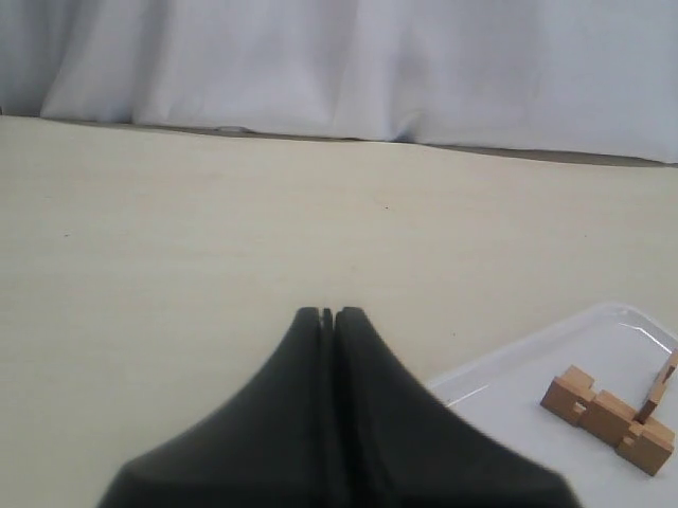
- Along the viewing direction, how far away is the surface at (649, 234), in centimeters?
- 58.7 centimeters.
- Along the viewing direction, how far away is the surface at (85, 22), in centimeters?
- 55.7 centimeters.
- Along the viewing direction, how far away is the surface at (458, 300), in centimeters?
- 43.3 centimeters.
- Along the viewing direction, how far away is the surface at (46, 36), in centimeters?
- 57.5 centimeters.
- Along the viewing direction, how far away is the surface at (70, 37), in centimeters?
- 56.9 centimeters.
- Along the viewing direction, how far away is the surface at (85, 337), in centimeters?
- 35.0 centimeters.
